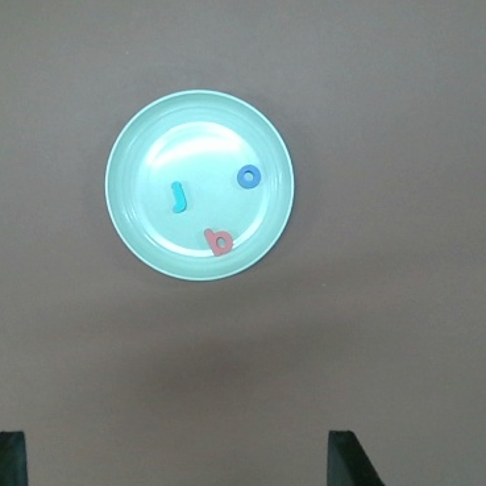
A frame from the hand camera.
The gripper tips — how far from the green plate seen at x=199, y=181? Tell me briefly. From the fingertips, the distance to the green plate seen at x=199, y=181 comes to 16.1 in.
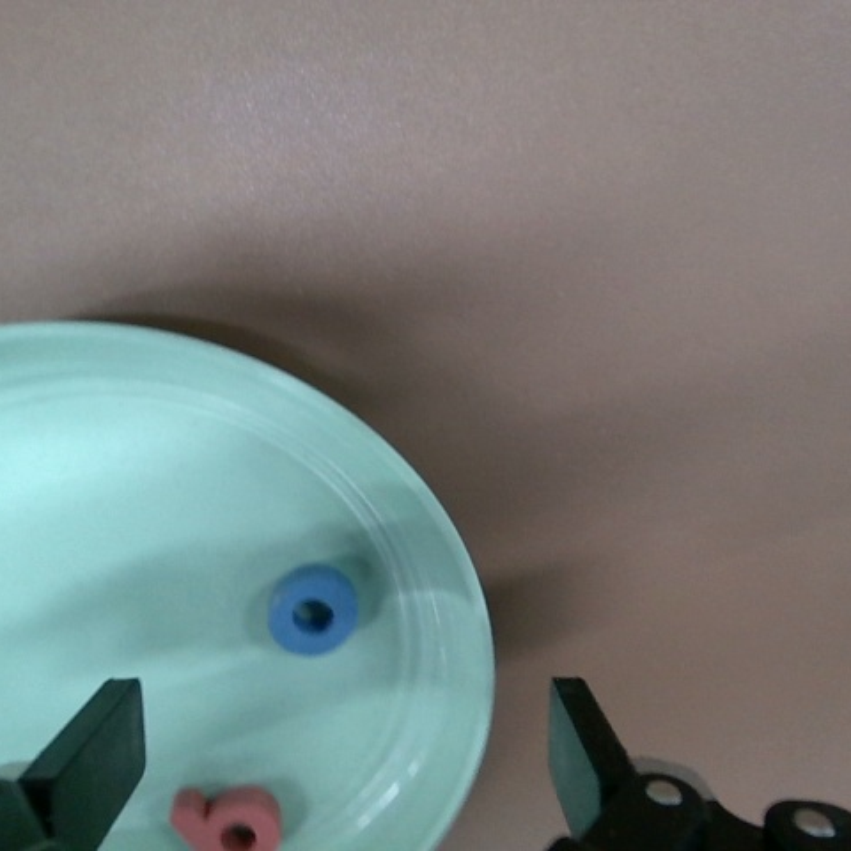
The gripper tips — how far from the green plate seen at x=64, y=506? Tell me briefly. From the fingertips, the distance to the green plate seen at x=64, y=506 comes to 3.3 in.
